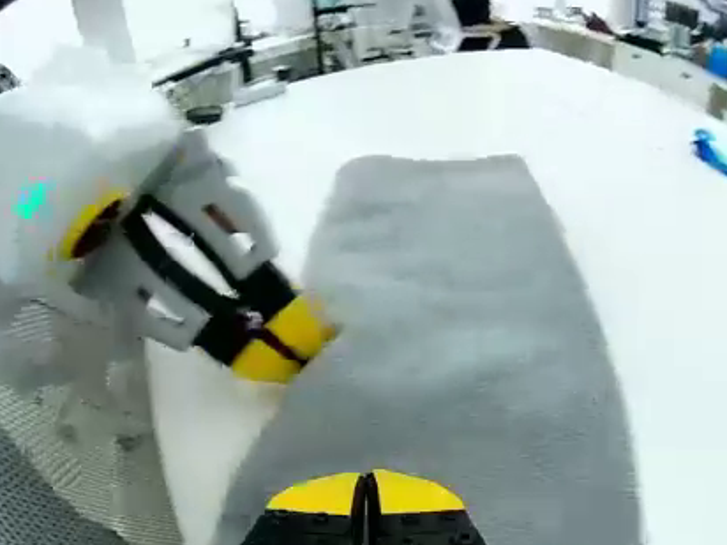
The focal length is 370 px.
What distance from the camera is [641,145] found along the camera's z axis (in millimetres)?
395

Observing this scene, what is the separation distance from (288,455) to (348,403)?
0.132ft

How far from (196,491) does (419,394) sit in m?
0.12

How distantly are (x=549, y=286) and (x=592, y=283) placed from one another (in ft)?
0.12

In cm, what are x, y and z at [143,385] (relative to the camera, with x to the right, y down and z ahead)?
(-14.1, 7.0, 20.1)

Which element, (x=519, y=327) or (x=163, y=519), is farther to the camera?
(x=519, y=327)

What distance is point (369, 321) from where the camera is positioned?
0.21 metres

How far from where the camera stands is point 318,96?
66.5cm

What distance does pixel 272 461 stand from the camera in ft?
0.51

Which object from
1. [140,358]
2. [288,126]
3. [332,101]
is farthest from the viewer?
[332,101]

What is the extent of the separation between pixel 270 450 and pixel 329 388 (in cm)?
4.4

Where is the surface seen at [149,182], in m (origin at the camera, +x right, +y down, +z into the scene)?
(-0.076, -0.034, 0.116)

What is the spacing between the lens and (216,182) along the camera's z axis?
0.462 feet

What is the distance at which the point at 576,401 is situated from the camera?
0.523 ft

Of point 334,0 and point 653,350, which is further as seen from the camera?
point 334,0

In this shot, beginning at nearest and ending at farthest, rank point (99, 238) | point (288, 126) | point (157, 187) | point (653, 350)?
point (99, 238), point (157, 187), point (653, 350), point (288, 126)

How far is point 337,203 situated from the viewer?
32.8 cm

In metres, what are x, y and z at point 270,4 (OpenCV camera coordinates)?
(-1.056, -3.225, 3.496)

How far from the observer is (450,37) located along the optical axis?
2502 mm

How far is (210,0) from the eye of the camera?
737 mm

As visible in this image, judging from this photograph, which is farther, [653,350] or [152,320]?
[653,350]

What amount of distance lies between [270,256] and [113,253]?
7.0cm

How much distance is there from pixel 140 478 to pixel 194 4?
117.1 cm
